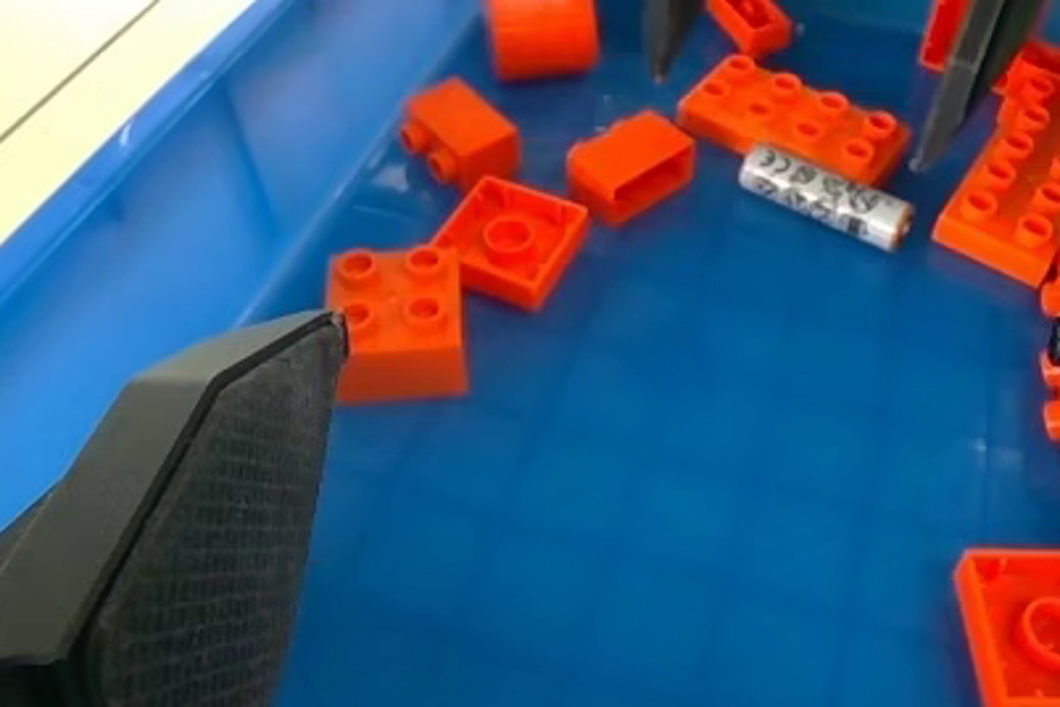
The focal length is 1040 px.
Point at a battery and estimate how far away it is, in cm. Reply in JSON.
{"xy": [860, 212], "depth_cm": 26.2}
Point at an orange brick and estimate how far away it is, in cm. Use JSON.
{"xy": [399, 296], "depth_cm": 22.9}
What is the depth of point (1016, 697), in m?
0.18
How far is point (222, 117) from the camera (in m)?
0.22
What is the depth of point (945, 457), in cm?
22.5
